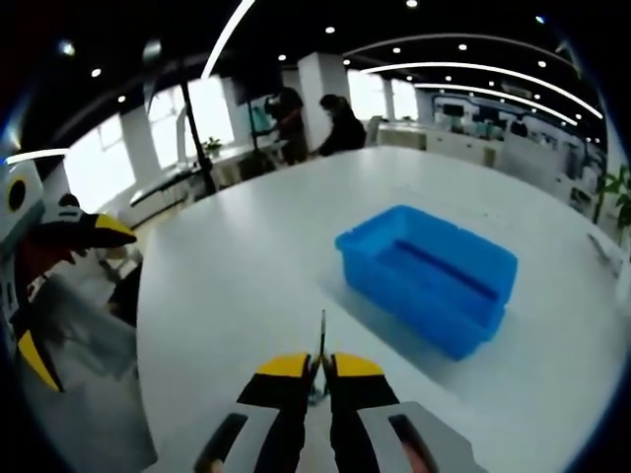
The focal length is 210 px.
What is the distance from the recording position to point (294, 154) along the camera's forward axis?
2.321m

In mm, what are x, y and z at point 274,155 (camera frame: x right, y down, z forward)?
(-498, -1084, 2163)

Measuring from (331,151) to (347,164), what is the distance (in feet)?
3.986

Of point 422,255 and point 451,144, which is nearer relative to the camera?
point 422,255

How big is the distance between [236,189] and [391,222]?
0.542 meters

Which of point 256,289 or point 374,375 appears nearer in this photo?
point 374,375

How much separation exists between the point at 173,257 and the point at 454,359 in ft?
1.492

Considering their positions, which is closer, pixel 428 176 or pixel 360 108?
pixel 428 176

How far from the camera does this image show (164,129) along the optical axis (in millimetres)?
2399

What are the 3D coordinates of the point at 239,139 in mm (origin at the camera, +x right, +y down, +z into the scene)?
(-1504, -2111, 3358)

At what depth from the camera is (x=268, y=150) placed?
1854mm

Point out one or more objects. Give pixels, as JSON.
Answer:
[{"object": "tweezers", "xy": [322, 345]}]

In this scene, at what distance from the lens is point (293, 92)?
1909mm

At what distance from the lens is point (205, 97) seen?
2575 mm

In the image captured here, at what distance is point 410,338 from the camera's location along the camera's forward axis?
0.165 meters

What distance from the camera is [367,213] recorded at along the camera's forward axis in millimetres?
368

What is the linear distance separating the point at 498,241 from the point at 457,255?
0.137m

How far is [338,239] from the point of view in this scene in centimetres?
21.4
